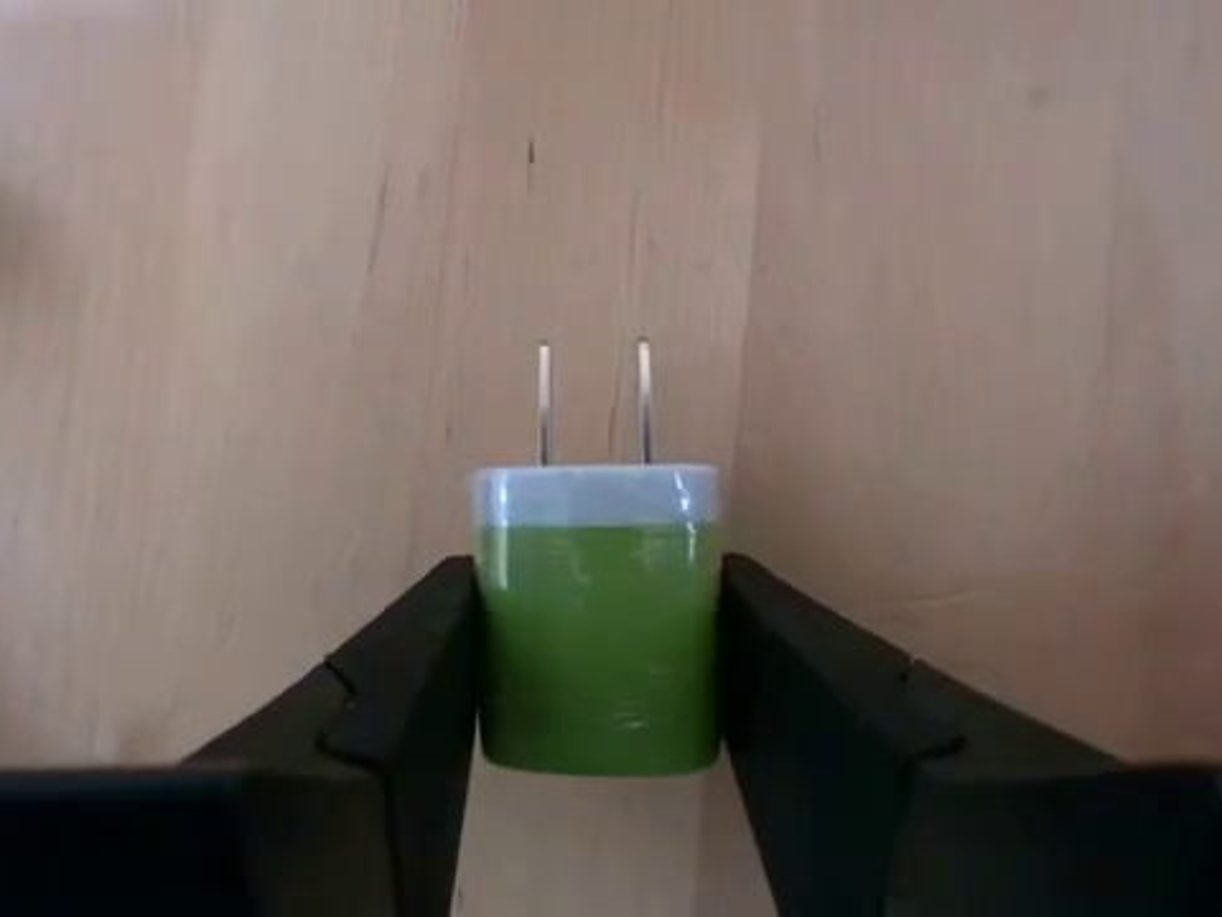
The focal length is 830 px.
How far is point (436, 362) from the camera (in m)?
0.127
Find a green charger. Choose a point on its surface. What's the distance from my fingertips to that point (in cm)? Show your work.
Where the fingertips would meet: at (604, 594), depth ≈ 10.9 cm
Green charger: at (599, 620), depth ≈ 8.5 cm
Forward = object depth - fingertip depth = 8.5 - 10.9 = -2.4 cm
Right of the fingertips ≈ -0.3 cm
Down from the fingertips ≈ -0.1 cm
Straight-line distance = √(forward² + right² + down²) = √((-2.4)² + (-0.3)² + (-0.1)²) = 2.4 cm
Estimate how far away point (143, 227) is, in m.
0.140
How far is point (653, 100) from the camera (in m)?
0.123
